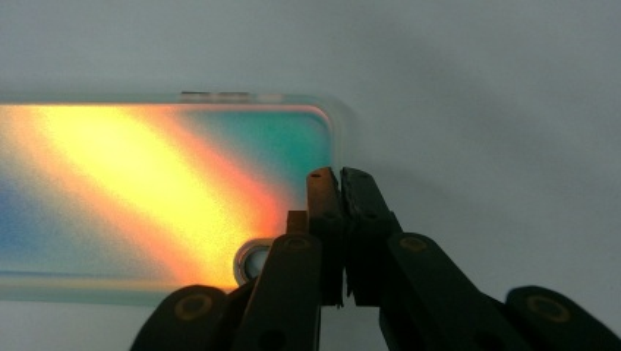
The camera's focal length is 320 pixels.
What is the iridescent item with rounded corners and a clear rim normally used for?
It appears to be a phone case, which is normally used to protect a mobile phone.

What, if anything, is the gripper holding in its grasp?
The gripper is not holding anything in its grasp.

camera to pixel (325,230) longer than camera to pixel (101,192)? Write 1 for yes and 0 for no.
0

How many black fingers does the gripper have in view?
Two fingers

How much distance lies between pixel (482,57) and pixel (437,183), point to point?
4.9 cm

